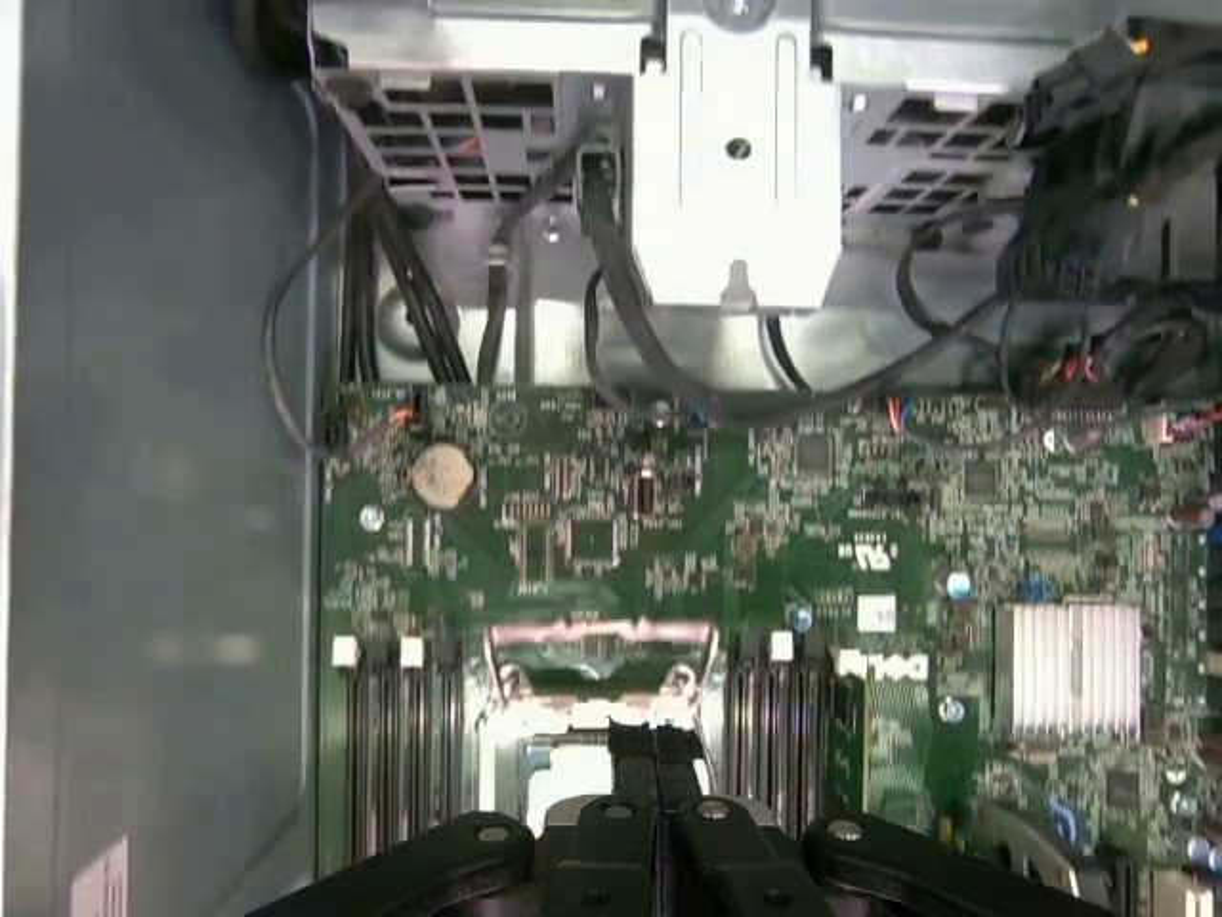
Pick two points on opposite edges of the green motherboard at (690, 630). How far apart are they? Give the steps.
True span ≈ 30.1 cm
Edge pixels: (324, 629), (1204, 633)
Apparent span = √((1204 − 324)² + (633 − 629)²) = 880 px
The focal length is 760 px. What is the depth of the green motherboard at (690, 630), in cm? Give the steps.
Distance = focal length × true span / apparent span = 760 × 30.1 / 880 = 26.0 cm
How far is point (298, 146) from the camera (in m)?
0.231
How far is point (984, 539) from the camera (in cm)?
25.8
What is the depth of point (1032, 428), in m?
0.258
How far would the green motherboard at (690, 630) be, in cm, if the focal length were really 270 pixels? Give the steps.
Distance = focal length × true span / apparent span = 270 × 30.1 / 880 = 9.2 cm
